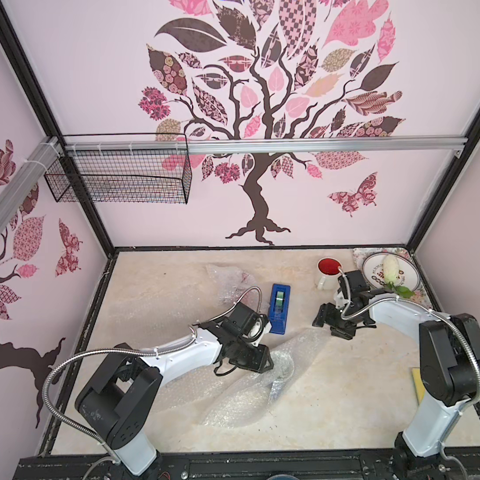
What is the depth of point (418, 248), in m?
1.249
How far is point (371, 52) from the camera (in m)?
0.782
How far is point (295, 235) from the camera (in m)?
1.236
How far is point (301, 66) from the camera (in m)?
0.805
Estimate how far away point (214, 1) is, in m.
0.700
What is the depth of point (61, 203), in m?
0.874
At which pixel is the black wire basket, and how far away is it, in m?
(148, 176), 0.806 m
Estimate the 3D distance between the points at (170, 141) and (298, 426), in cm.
87.4
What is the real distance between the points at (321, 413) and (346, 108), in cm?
83.7
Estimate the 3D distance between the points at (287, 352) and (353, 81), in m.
0.734
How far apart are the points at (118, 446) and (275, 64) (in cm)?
88.6
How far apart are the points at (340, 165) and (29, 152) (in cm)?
89.5
